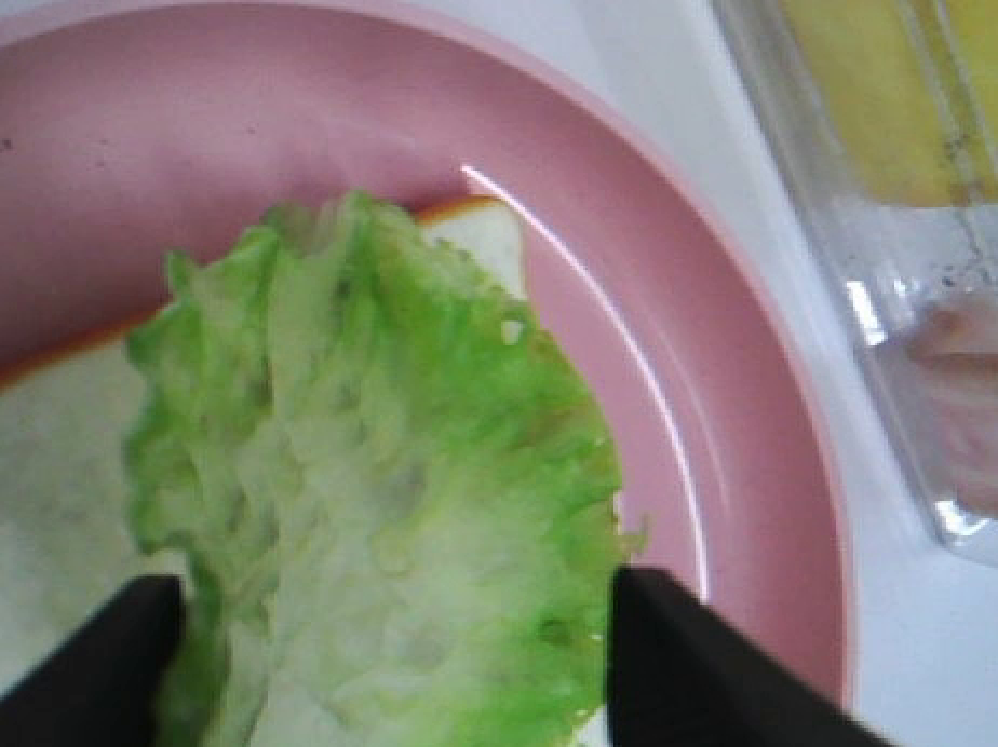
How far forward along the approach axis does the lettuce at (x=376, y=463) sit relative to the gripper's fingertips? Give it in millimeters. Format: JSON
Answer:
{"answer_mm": 42}
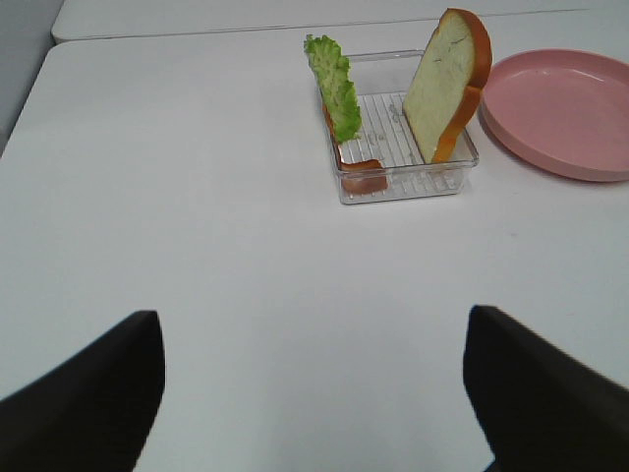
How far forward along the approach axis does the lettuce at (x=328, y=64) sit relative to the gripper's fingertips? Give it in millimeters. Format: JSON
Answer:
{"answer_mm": 431}
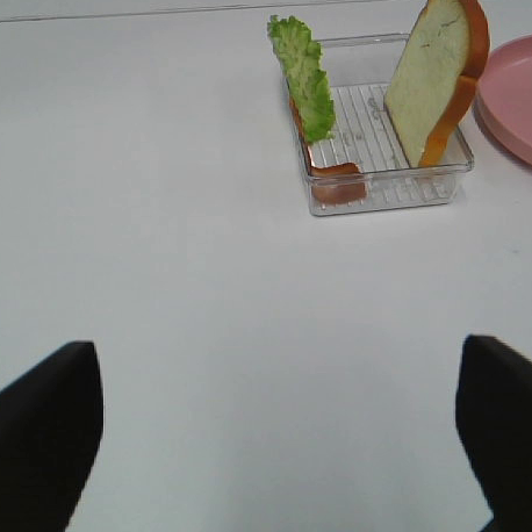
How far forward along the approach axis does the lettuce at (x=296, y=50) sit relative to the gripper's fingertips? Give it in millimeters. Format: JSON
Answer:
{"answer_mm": 431}
